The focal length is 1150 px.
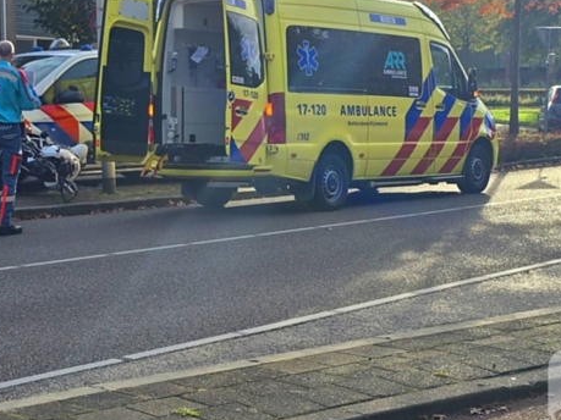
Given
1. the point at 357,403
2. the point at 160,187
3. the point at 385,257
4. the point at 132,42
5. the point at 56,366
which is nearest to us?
the point at 357,403

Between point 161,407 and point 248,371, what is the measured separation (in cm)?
81

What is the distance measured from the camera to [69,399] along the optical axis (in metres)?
5.45

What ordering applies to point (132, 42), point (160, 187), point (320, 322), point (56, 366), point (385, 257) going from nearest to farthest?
point (56, 366)
point (320, 322)
point (385, 257)
point (132, 42)
point (160, 187)

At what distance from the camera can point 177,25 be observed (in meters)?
14.1

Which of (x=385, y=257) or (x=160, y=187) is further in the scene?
(x=160, y=187)

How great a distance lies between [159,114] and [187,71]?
65 cm

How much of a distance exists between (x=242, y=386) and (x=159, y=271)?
425 centimetres

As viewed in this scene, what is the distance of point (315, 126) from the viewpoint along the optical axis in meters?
14.3

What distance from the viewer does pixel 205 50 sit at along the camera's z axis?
1419cm

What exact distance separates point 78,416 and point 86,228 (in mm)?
7711

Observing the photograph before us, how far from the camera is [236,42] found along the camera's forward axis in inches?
519

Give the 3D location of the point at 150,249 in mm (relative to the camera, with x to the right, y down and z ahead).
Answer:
(-1241, 380, 11096)

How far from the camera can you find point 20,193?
604 inches

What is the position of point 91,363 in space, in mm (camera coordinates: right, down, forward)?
(-1083, 877, 6637)

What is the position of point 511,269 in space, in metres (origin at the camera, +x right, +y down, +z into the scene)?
(2.06, 0.53, 10.23)

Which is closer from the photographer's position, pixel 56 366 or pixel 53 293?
pixel 56 366

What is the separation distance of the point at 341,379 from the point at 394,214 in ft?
28.8

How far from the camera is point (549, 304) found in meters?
8.57

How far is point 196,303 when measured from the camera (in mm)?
8471

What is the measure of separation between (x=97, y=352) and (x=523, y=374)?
254cm

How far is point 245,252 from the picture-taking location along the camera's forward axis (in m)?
11.0

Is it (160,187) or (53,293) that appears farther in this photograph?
(160,187)
